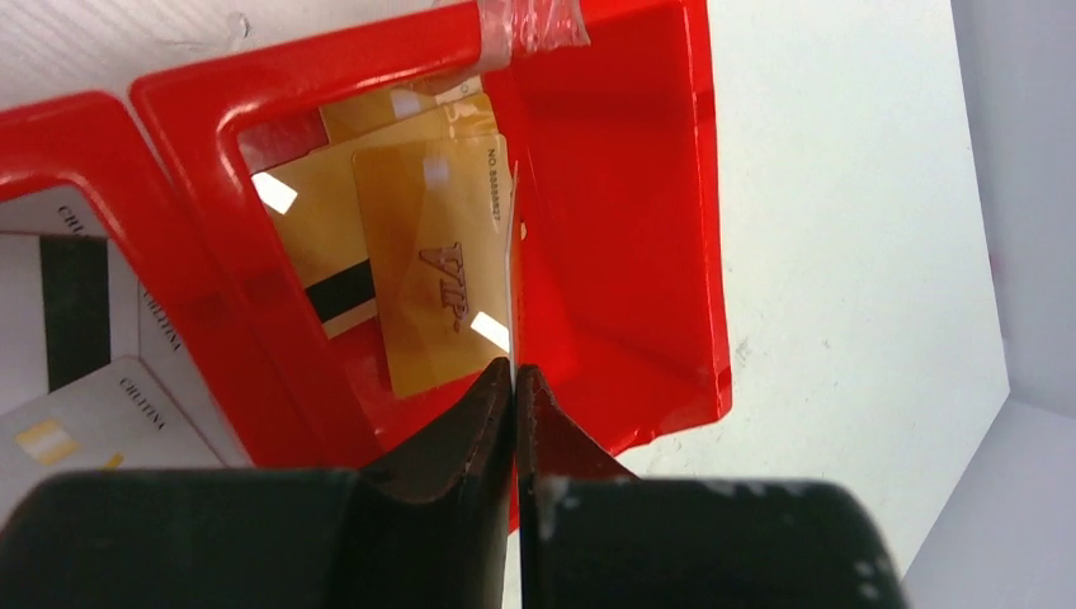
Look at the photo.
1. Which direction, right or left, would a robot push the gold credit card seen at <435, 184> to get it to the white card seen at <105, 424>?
Left
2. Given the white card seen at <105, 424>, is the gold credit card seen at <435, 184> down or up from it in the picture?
Up
